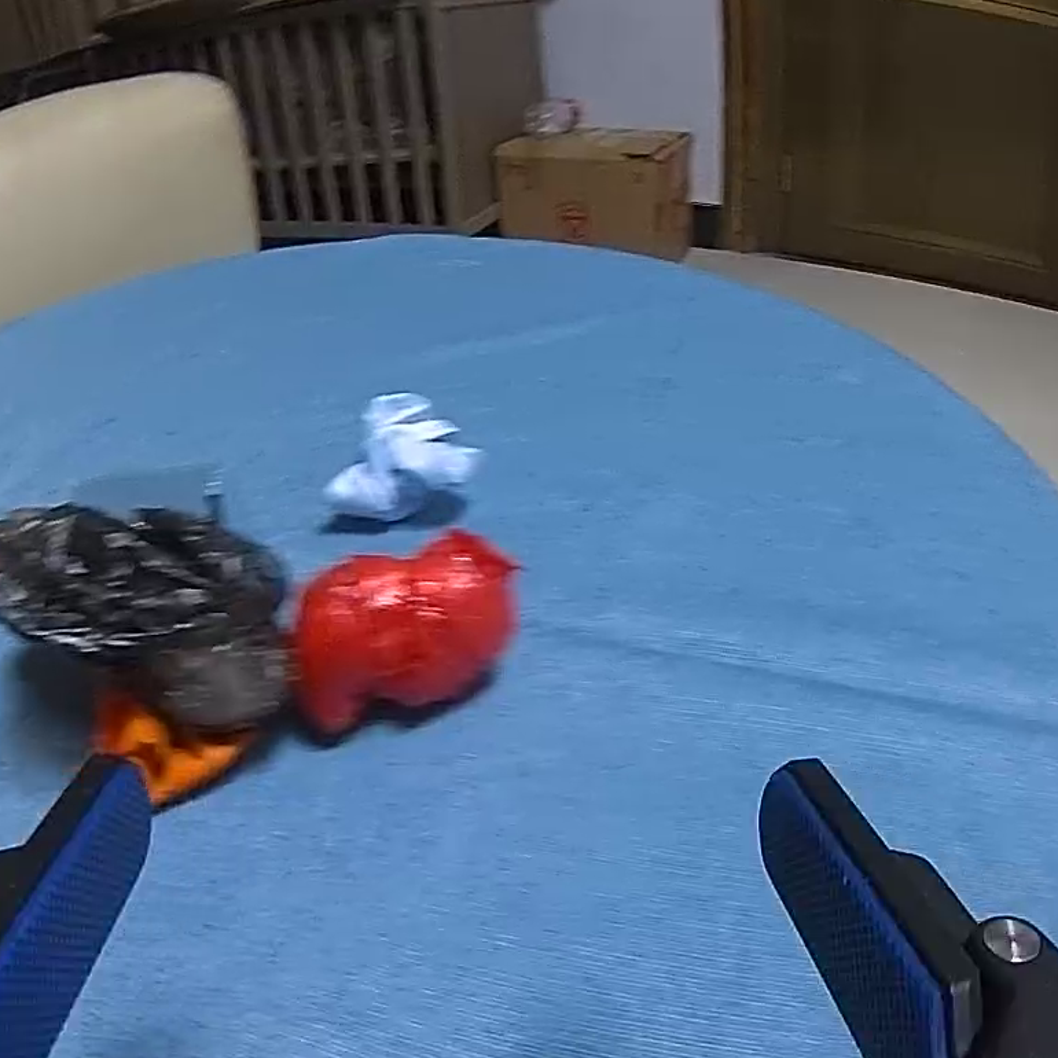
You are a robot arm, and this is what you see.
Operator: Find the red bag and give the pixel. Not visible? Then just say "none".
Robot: [407, 631]
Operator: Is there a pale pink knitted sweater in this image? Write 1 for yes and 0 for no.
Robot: 0
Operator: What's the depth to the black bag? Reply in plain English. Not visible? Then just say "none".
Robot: It's 8.7 inches away.
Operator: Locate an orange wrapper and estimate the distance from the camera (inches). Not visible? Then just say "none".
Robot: [165, 753], 9.2 inches
